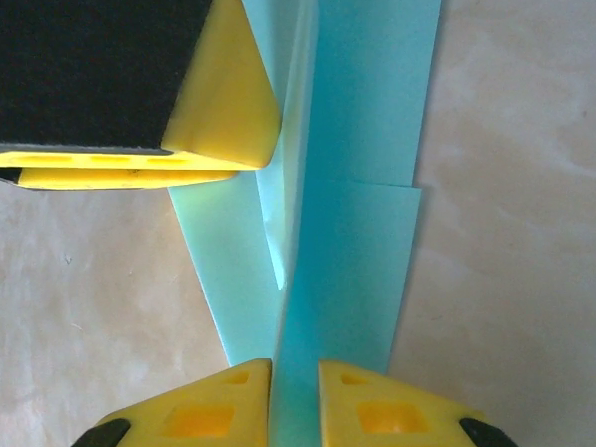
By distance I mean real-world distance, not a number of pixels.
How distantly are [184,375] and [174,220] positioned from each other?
53 millimetres

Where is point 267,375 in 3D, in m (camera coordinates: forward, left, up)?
(0.080, 0.006, -0.031)

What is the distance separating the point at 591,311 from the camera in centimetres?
7.2

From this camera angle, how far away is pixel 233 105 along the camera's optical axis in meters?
0.082

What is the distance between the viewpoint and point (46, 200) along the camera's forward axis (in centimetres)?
19.7

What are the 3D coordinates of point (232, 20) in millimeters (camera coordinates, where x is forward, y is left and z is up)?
(76, 13, 39)

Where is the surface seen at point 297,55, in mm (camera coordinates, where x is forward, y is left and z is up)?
(115, 0, 49)

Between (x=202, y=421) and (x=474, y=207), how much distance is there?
71 mm

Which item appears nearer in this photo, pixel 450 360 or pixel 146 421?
pixel 146 421

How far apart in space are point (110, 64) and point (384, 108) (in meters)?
0.064

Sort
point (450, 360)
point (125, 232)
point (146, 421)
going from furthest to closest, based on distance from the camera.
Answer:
1. point (125, 232)
2. point (450, 360)
3. point (146, 421)

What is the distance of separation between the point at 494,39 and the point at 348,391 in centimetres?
8.4

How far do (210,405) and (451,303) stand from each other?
5.4 centimetres

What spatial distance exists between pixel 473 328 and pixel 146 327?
0.108 m

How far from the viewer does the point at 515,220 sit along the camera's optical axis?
0.267 feet

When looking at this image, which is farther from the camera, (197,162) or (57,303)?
(57,303)

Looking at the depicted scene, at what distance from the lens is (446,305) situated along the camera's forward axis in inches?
3.38

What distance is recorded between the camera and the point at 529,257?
0.079 m

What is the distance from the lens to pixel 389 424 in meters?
0.072

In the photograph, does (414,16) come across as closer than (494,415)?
No

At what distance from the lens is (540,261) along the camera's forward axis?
78mm

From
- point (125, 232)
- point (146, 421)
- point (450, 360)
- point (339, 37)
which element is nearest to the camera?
point (146, 421)

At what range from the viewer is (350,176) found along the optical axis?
102 mm
